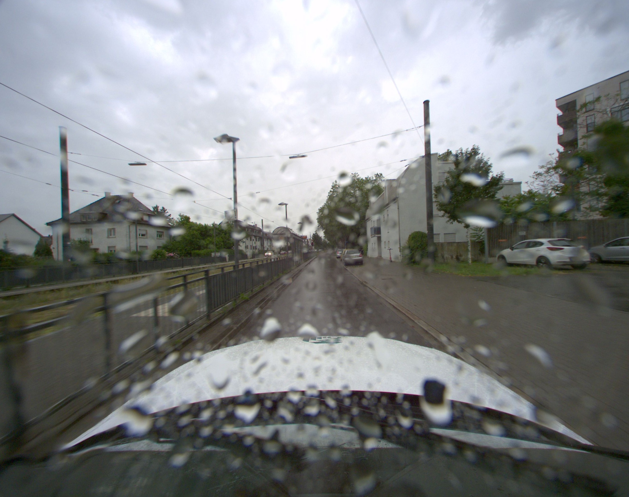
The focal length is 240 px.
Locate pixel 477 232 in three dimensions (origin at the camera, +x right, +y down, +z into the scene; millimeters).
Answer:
(11352, -1043, 16821)

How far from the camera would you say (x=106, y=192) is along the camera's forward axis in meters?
42.5

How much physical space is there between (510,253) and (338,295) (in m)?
11.3

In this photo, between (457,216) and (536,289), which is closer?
(536,289)

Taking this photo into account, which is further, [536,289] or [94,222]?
[94,222]

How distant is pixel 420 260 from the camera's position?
54.3ft

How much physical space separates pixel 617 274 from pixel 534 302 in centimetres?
632

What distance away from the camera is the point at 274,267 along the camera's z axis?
10.8 metres

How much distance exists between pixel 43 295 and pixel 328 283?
1102 centimetres

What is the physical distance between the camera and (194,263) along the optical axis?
24332 mm

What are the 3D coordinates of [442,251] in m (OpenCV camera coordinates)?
(8.67, 0.32, 16.48)

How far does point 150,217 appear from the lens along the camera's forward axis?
141 feet

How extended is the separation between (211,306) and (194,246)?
43.9 meters

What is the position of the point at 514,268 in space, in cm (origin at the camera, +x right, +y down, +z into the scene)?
(939, 100, 1131)

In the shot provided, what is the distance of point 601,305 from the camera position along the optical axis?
5104 mm

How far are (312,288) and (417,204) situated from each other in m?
15.2

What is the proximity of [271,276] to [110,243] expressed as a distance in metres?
41.4

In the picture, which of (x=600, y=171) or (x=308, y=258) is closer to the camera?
(x=600, y=171)

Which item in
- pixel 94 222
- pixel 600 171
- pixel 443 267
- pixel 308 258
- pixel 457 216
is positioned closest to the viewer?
pixel 457 216

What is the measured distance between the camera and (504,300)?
19.6 ft

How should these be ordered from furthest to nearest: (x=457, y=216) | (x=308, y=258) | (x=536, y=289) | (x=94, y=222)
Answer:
1. (x=94, y=222)
2. (x=308, y=258)
3. (x=457, y=216)
4. (x=536, y=289)

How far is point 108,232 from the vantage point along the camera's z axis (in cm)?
3765

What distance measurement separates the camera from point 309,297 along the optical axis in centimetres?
735
